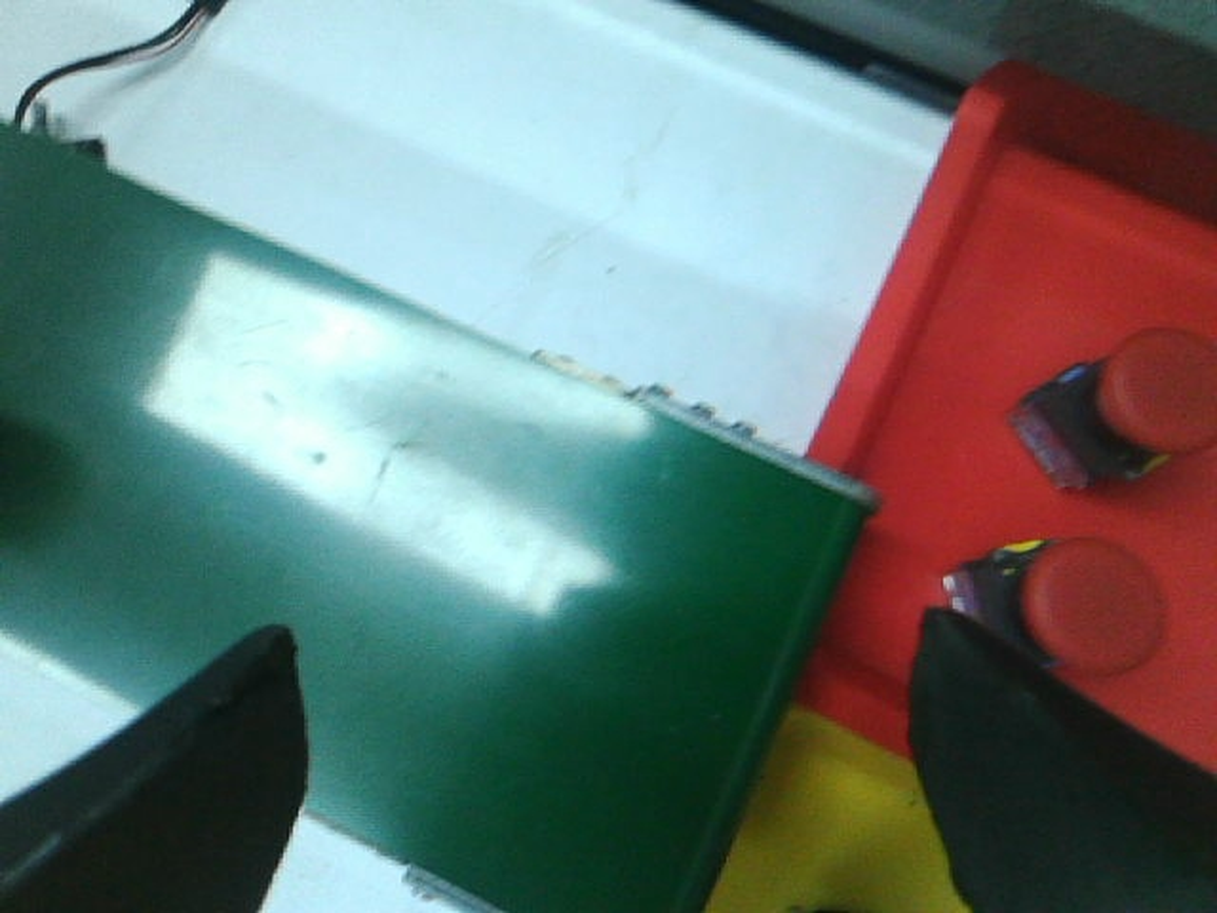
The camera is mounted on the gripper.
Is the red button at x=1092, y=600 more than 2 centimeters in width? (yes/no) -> yes
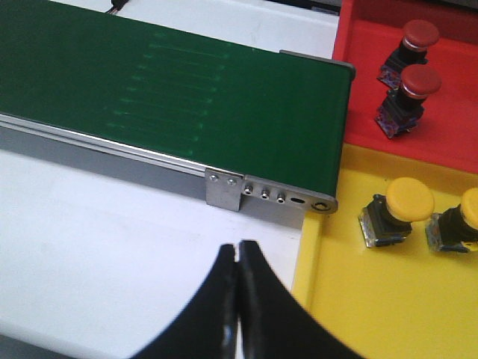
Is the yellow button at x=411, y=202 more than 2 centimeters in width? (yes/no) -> yes
